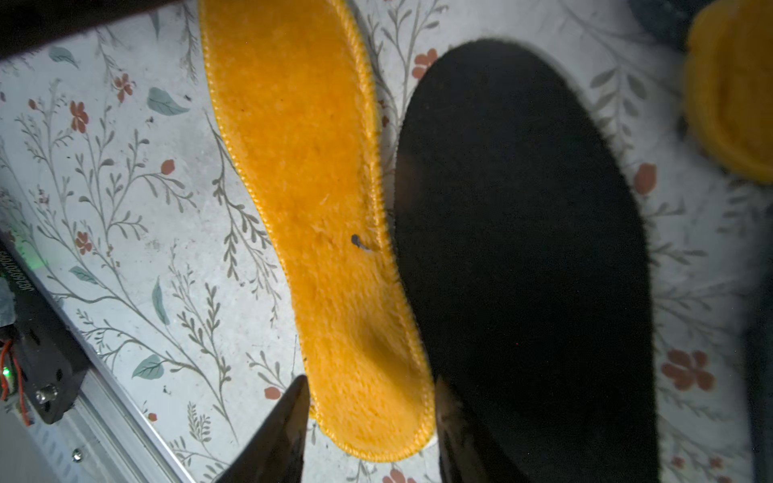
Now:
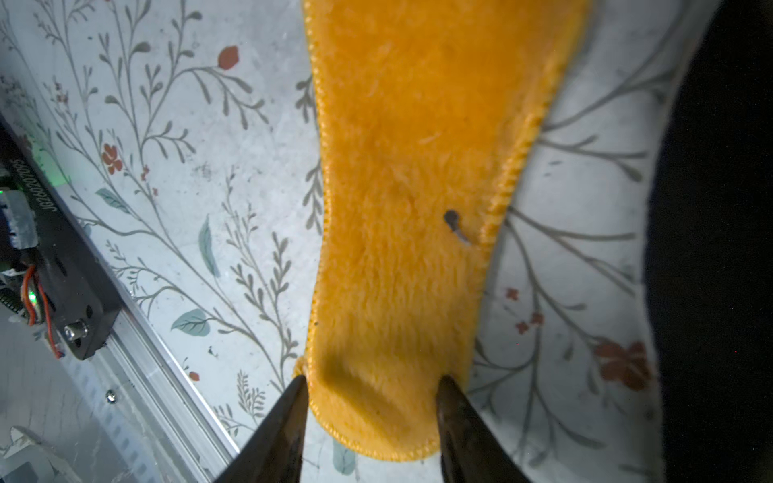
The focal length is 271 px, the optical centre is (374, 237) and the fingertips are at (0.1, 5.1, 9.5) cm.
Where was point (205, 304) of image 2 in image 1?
[159, 349]
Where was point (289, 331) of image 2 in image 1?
[223, 359]
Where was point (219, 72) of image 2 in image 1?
[162, 176]
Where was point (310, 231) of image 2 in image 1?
[230, 278]
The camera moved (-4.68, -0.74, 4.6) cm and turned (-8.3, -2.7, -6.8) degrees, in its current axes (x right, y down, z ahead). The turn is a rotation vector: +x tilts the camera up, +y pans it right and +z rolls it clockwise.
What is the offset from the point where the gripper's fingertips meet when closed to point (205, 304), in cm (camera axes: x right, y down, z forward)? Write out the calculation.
Same point in image 1: (159, 349)
Lens distortion: small
With the camera's turn undone = (159, 349) rotated by (8.3, 2.7, 6.8) degrees = (178, 279)
Disparity in x = 178 - 205 = -27 px
Pixels from centre = 178 - 374 = -196 px
Depth = (focal length · move right - pixels from centre · move ahead) / disparity = (271 · (-4.68) - (-196) · 4.6) / (-27) = (-1268.28 - (-901.6)) / (-27) = -366.68 / (-27) = 13.6 cm
Right of the camera ≈ -8.5 cm
Down from the camera ≈ 3.2 cm
From the fingertips = (right, down, depth) - fingertips = (-8.5, 3.2, 13.6) - (0.1, 5.1, 9.5) = (-8.6, -1.9, 4.1) cm
Between the fingers? no
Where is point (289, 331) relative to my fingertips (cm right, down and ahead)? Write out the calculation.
Same point in image 1: (223, 359)
Lens distortion: small
With the camera's turn undone = (223, 359) rotated by (8.3, 2.7, 6.8) degrees = (236, 296)
Disparity in x = 236 - 289 = -53 px
Pixels from centre = 236 - 374 = -138 px
Depth = (focal length · move right - pixels from centre · move ahead) / disparity = (271 · (-4.68) - (-138) · 4.6) / (-53) = (-1268.28 - (-634.8)) / (-53) = -633.48 / (-53) = 12.0 cm
Right of the camera ≈ -3.8 cm
Down from the camera ≈ 3.9 cm
From the fingertips = (right, down, depth) - fingertips = (-3.8, 3.9, 12.0) - (0.1, 5.1, 9.5) = (-3.9, -1.2, 2.5) cm
Between the fingers? no
